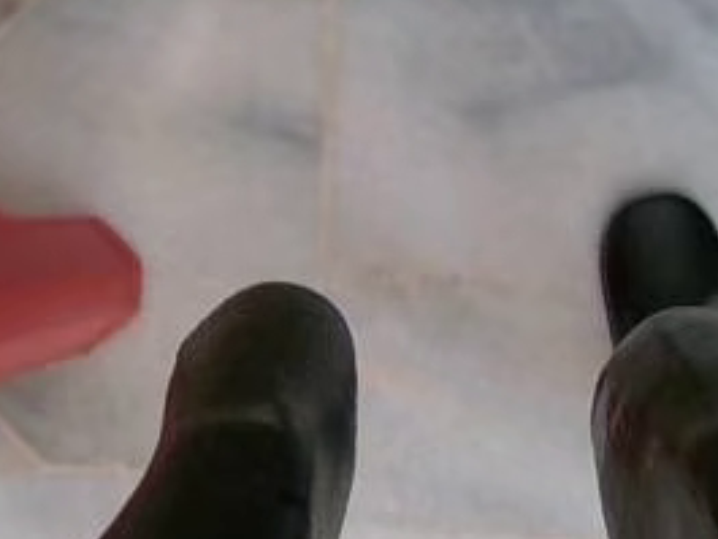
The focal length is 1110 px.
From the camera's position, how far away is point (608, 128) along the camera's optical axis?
0.618 meters

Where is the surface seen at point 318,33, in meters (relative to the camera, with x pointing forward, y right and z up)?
(0.638, -0.023, 0.135)

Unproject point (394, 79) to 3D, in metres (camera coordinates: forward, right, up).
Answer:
(0.634, 0.020, 0.109)

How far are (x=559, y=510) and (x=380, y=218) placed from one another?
20.3 cm

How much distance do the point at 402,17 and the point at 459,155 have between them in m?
0.084

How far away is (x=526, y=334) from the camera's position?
638 millimetres

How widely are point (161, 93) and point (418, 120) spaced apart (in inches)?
6.04

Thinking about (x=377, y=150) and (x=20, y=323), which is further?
(x=377, y=150)

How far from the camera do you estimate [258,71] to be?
64.6 centimetres

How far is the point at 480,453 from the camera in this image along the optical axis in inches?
25.57

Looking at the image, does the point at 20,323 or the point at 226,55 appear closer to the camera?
the point at 20,323

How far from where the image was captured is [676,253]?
0.603 metres

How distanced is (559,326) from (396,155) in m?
0.137

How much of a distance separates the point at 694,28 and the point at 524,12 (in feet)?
0.309

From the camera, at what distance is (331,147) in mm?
645

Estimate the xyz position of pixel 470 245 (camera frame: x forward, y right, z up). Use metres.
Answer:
(0.638, 0.065, 0.014)

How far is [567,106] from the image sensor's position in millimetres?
620

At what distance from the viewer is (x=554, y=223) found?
62.9cm

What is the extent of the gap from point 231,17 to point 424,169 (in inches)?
5.58

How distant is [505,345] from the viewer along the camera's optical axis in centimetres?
64.1
